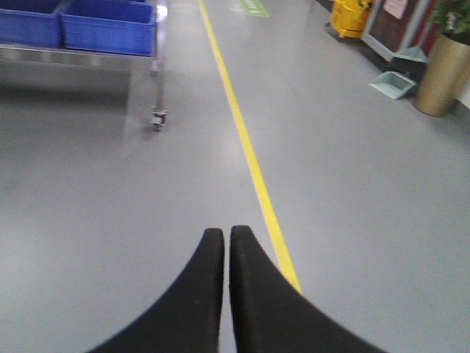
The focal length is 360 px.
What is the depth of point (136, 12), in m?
1.936
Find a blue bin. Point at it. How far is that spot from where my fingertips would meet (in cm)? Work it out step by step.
Where the fingertips would meet: pixel (227, 250), depth ≈ 12.0 cm
Blue bin: pixel (111, 26), depth ≈ 169.0 cm
Ahead = object depth - fingertip depth = 169.0 - 12.0 = 157.0 cm
Right of the fingertips ≈ -53.0 cm
Down from the fingertips ≈ -65.3 cm
Total distance = √(ahead² + right² + down²) = √(157.0² + (-53.0)² + (-65.3)²) = 178.1 cm
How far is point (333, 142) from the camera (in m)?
2.148
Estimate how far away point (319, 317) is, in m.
0.072
